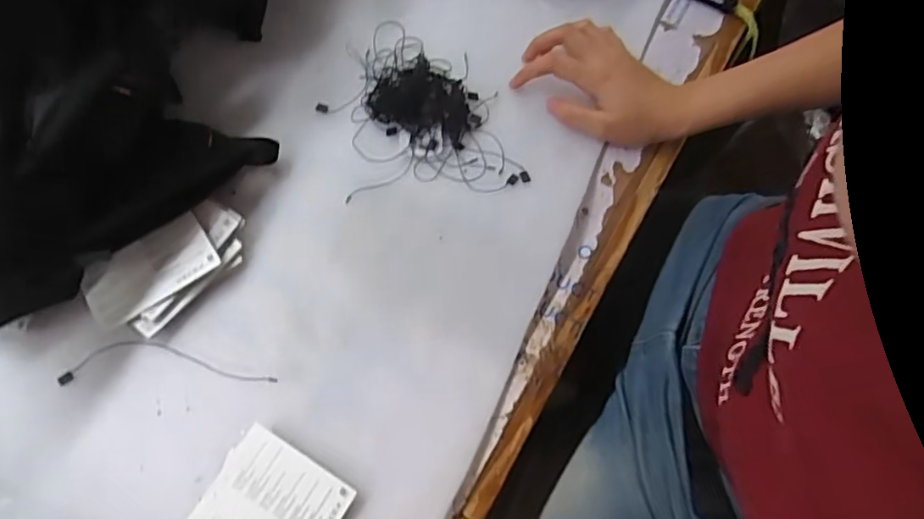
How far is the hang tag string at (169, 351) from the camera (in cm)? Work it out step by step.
Edges: (56, 380), (278, 378)
Physical size ~ 16.9 cm
Apparent size = sqrt((278 - 56)**2 + (380 - 378)**2) = 222 px
Focal length ~ 600 px
Depth = focal length * physical size / apparent size = 600 * 16.9 / 222 = 45.7 cm
